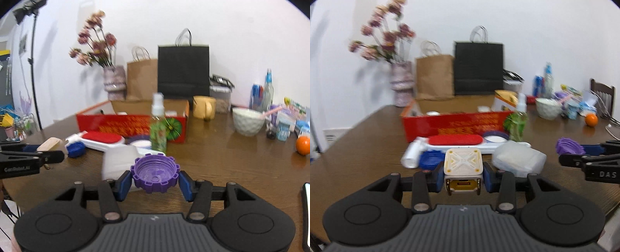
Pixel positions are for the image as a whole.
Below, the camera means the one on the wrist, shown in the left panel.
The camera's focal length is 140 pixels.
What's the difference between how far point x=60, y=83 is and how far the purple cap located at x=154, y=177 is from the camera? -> 886 millimetres.
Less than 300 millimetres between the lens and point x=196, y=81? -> No.
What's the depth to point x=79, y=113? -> 398 millimetres.
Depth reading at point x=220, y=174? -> 244 millimetres.
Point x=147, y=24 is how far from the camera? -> 648 millimetres.
